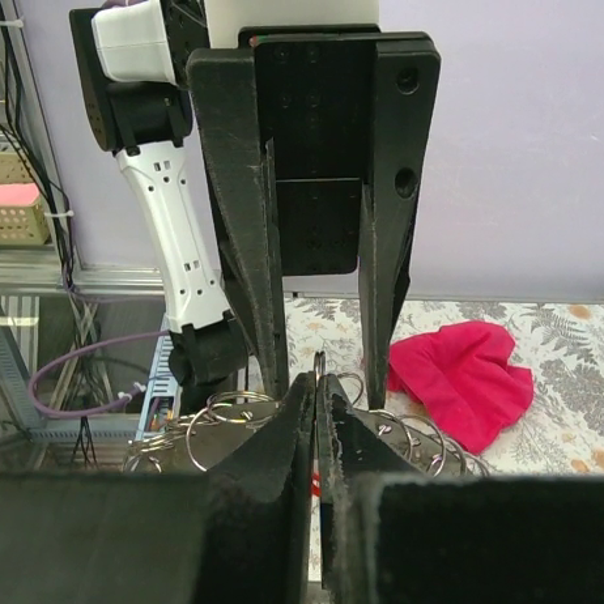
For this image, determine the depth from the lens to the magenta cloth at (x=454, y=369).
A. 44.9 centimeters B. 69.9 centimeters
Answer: B. 69.9 centimeters
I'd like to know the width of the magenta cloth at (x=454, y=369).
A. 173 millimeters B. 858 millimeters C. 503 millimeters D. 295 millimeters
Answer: A. 173 millimeters
